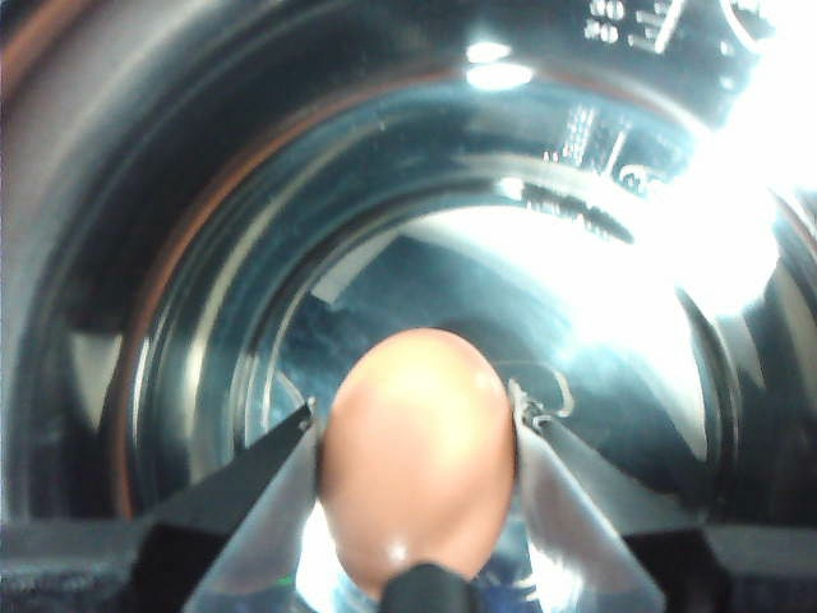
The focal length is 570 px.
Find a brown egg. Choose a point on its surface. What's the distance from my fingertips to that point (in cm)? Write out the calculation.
Where the fingertips would meet: pixel (418, 415), depth ≈ 13.4 cm
Brown egg: pixel (418, 460), depth ≈ 10.8 cm
Ahead = object depth - fingertip depth = 10.8 - 13.4 = -2.6 cm
Right of the fingertips ≈ 0.0 cm
Down from the fingertips ≈ 0.3 cm
Total distance = sqrt(ahead^2 + right^2 + down^2) = sqrt((-2.6)^2 + 0.0^2 + 0.3^2) = 2.6 cm
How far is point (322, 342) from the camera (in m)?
0.166
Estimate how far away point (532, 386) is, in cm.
16.4
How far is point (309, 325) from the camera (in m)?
0.164
